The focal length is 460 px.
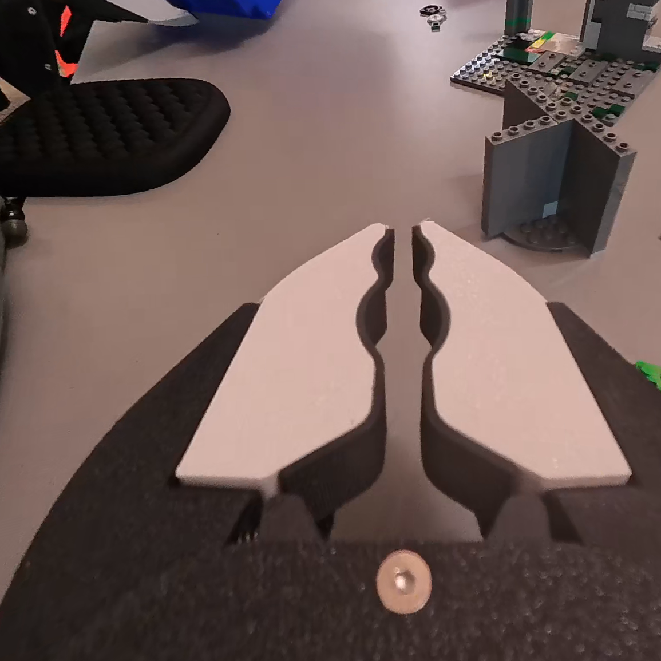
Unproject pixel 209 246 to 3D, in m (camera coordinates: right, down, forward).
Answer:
(-0.066, -0.052, 0.273)

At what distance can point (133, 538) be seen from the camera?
6.7 cm

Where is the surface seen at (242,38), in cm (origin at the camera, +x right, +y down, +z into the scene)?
(-8.6, -29.6, 43.7)

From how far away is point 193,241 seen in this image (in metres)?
0.279

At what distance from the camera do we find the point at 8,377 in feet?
0.828

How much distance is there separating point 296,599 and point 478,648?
1.9 cm

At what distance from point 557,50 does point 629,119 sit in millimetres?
98

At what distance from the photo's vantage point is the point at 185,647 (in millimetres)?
53

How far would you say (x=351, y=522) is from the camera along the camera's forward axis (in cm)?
17.6

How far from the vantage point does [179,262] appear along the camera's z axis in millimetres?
271

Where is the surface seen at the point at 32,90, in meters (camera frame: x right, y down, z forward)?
(-0.707, -0.599, 1.166)

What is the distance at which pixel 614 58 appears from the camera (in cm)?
28.5

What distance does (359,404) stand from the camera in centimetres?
7.7

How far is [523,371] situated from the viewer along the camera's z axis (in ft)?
0.254
